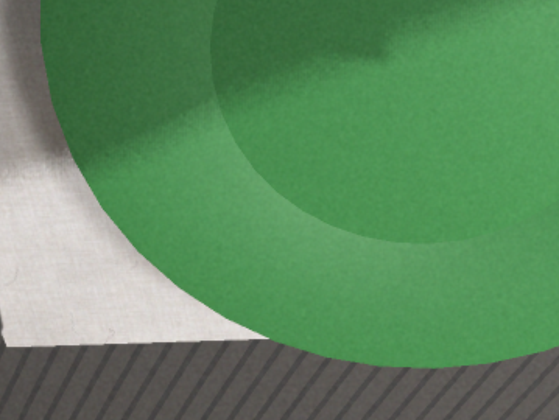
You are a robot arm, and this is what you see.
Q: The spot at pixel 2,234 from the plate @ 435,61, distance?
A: approximately 18.6 centimetres
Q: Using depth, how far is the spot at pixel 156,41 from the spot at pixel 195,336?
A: approximately 13.9 centimetres
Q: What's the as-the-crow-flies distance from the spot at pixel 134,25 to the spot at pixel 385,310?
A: approximately 14.5 centimetres
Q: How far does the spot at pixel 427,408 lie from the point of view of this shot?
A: approximately 38.9 centimetres
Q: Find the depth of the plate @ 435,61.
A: approximately 29.3 centimetres
